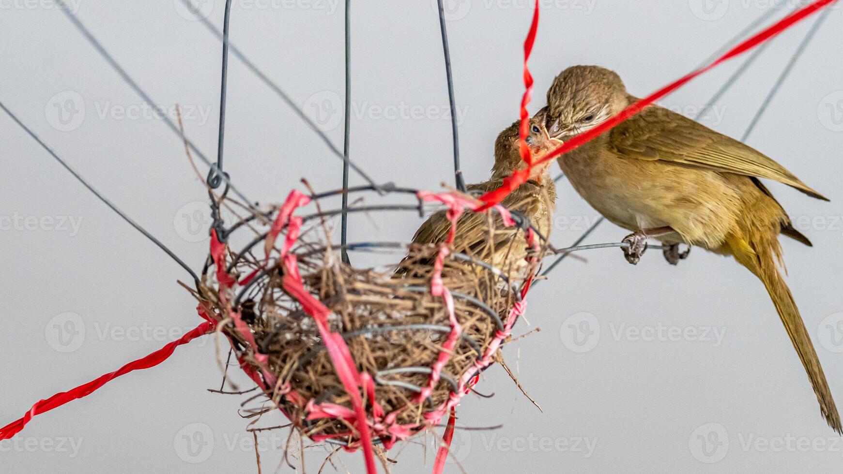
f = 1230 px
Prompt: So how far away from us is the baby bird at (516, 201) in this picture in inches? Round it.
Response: 18 inches

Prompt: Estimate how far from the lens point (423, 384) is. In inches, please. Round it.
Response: 13 inches

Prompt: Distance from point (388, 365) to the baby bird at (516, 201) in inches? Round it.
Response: 5 inches

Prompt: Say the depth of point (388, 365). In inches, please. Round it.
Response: 13 inches

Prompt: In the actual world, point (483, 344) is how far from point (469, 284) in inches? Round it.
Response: 1 inch

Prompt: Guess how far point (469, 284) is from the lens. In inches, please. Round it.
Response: 13 inches

